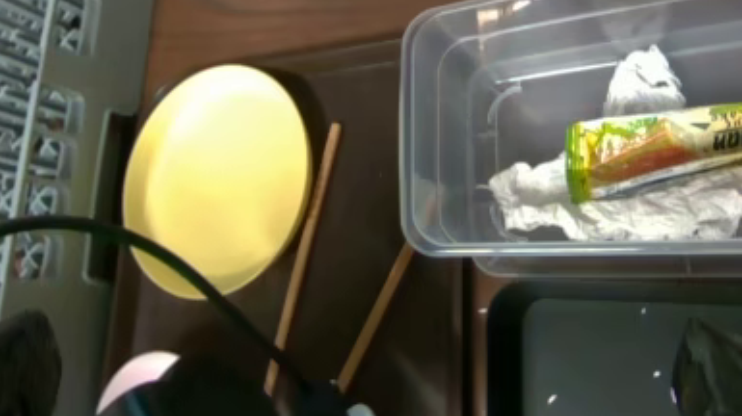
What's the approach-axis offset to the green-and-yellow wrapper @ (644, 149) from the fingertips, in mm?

231 mm

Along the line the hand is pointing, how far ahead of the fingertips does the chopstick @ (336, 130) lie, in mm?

357 mm

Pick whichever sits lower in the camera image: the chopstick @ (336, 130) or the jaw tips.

the jaw tips

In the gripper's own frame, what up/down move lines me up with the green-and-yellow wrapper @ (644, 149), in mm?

down by 73 mm

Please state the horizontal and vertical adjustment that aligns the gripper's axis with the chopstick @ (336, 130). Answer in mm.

left by 19 mm, then down by 118 mm

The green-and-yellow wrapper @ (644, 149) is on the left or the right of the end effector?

right

